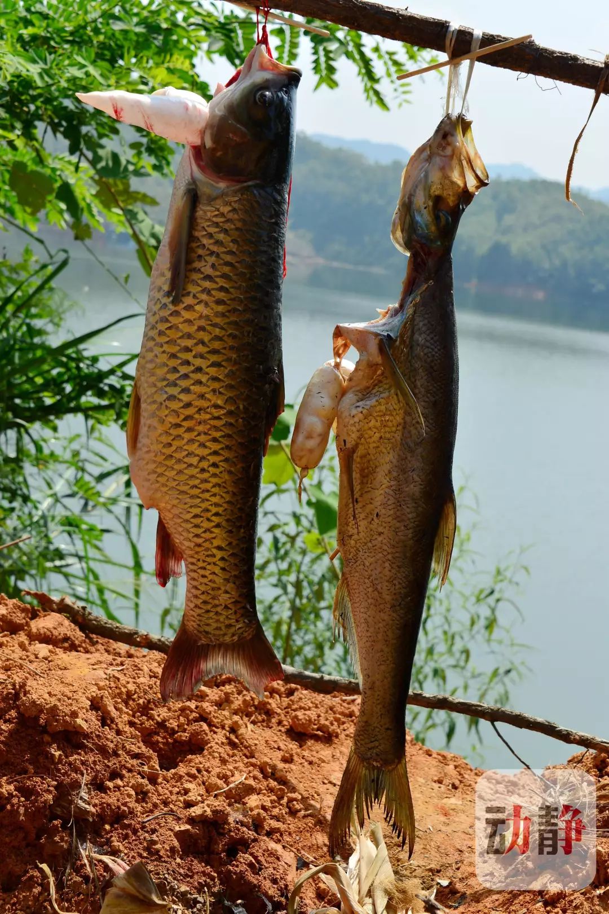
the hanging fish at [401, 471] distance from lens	45.3 in.
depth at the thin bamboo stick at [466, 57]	45.2 in.
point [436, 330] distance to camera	45.2 in.
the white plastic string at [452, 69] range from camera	46.2 in.
